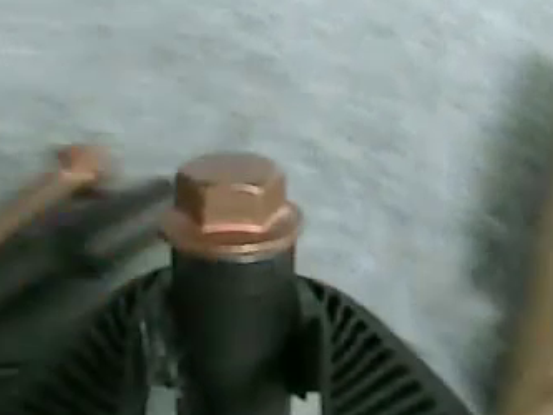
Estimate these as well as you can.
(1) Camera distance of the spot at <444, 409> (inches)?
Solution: 3.8 inches
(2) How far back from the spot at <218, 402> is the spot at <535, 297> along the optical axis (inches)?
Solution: 4.6 inches
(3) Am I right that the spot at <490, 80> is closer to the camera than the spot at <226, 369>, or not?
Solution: Nope
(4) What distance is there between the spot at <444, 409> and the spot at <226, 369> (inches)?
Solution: 1.3 inches
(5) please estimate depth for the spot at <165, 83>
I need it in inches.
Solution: 10.2 inches
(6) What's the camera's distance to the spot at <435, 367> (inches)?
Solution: 8.5 inches
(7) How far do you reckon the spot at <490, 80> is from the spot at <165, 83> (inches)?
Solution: 5.3 inches
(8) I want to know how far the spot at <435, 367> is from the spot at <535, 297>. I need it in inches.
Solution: 1.7 inches
